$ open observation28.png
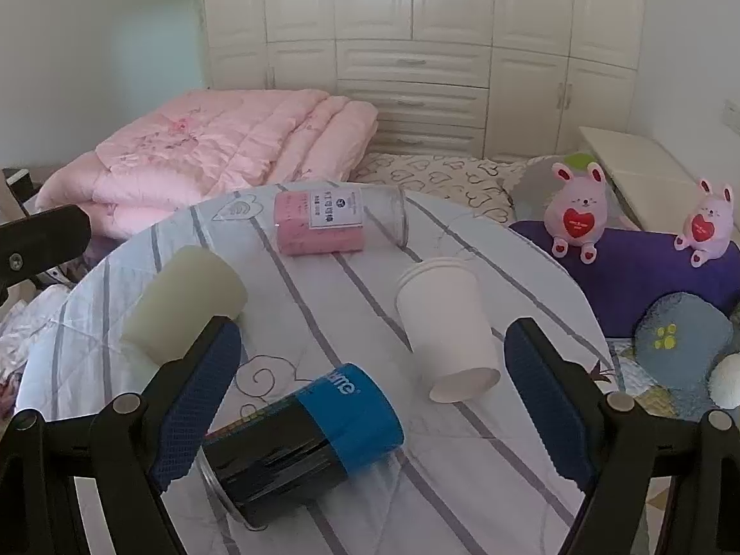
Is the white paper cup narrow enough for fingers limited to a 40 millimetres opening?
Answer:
no
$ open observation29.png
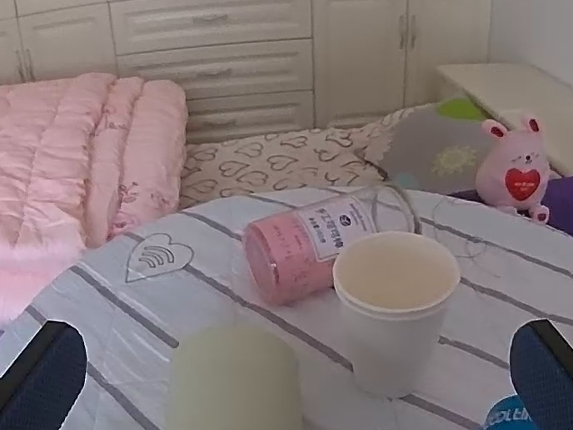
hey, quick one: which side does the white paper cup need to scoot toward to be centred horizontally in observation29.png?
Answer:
left
